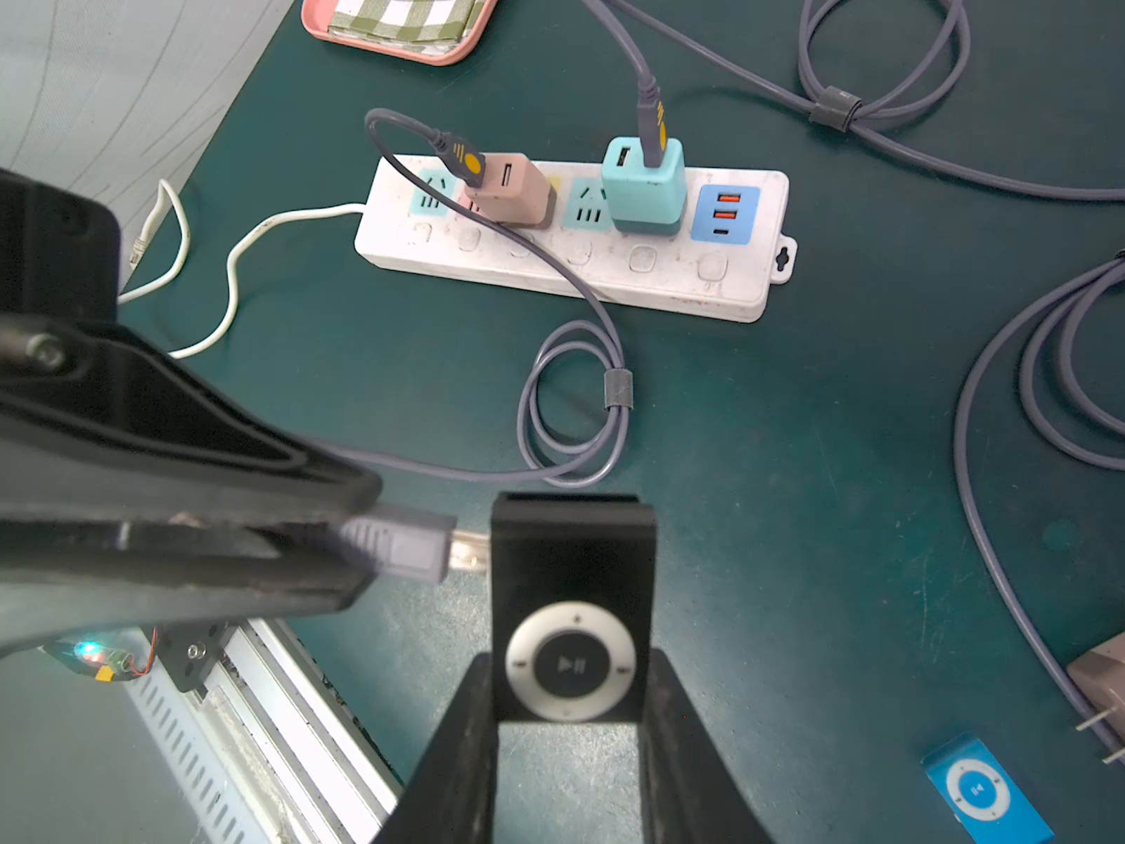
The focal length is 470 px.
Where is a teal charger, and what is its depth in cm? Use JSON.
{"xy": [645, 191], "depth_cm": 25.8}
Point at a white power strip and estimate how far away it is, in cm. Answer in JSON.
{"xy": [711, 271], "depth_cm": 27.8}
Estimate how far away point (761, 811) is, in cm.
24.2
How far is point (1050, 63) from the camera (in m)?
0.268
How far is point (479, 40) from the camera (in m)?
0.414
